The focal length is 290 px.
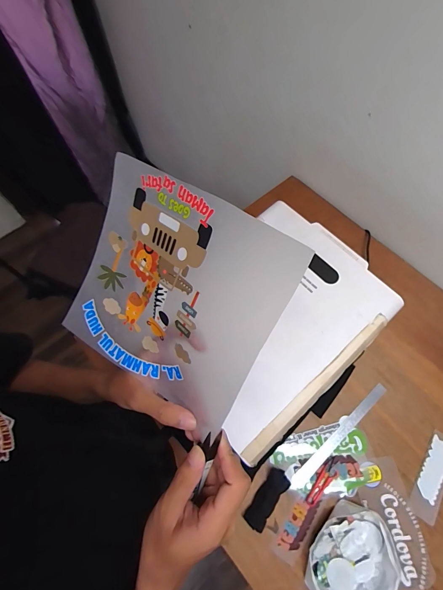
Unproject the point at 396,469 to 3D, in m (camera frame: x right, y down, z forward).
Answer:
(0.416, 0.417, 0.700)

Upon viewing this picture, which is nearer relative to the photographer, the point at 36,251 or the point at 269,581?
the point at 269,581

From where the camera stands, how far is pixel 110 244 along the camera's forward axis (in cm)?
30.4

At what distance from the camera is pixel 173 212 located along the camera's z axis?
0.253 metres

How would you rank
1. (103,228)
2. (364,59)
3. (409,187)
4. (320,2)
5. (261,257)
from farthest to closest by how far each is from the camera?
(409,187) → (364,59) → (320,2) → (103,228) → (261,257)

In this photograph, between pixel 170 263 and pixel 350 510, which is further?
pixel 350 510

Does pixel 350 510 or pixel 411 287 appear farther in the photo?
pixel 411 287

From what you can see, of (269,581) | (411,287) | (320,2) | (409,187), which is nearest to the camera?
(320,2)

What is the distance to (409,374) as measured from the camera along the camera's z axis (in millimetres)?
795

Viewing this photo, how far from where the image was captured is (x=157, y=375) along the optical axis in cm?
29.2

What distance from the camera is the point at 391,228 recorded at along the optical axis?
35.41 inches

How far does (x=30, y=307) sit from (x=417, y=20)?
1863mm

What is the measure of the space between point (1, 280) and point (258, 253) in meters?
1.938

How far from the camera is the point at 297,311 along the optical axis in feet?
2.205

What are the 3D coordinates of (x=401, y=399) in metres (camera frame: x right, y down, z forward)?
(0.469, 0.274, 0.766)

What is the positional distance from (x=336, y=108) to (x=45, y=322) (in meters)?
1.627

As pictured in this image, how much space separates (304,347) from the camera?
0.644 meters

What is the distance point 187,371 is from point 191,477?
8.4 cm

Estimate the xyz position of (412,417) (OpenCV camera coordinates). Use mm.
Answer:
(487, 312, 749)

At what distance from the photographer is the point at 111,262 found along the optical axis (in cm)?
31.0

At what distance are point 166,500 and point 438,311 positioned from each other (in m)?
0.922

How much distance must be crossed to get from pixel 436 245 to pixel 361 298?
1.182 feet

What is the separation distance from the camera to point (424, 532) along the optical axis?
651 millimetres
